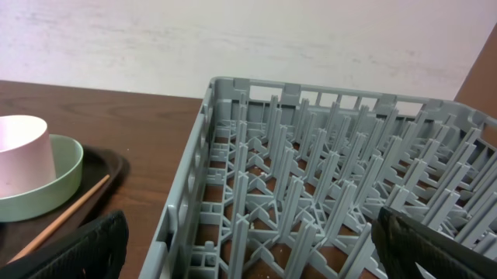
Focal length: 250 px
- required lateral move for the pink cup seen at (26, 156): Left.
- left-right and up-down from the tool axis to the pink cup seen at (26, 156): 9 inches to the left, 2 inches down.
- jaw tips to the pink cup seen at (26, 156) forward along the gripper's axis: 6 inches.
